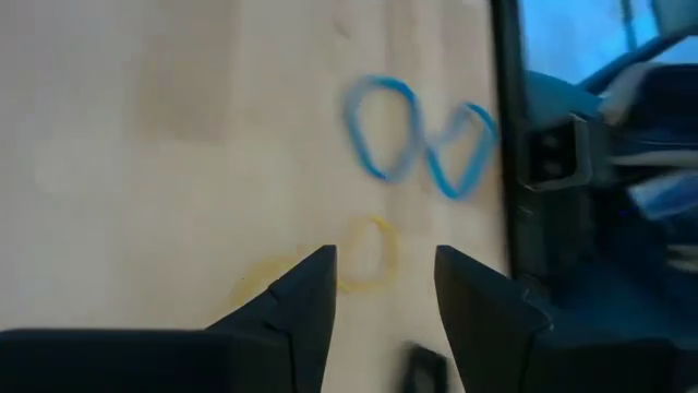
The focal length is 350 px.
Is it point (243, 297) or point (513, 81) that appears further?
point (513, 81)

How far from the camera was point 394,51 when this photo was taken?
23.8cm

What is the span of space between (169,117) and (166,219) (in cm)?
5.3

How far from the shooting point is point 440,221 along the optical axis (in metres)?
0.229

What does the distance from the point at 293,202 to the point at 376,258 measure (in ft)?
0.192

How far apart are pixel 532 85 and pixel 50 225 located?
0.317 meters

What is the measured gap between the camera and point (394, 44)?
239 mm

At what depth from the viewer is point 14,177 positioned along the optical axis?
6.04 inches

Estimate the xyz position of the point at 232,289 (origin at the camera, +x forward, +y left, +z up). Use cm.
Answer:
(17.8, 6.0, -4.5)

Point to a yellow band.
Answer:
[365,255]

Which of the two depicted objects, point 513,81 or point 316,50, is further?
point 513,81

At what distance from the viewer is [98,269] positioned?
15.9 cm

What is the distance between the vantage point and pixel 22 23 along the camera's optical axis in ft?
0.538

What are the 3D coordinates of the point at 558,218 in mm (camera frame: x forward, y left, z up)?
(228, -134, -12)

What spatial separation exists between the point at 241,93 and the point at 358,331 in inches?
5.82

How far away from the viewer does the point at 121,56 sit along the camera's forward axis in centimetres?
17.7

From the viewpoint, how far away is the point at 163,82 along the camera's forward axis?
0.182 meters

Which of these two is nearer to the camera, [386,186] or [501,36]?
[386,186]
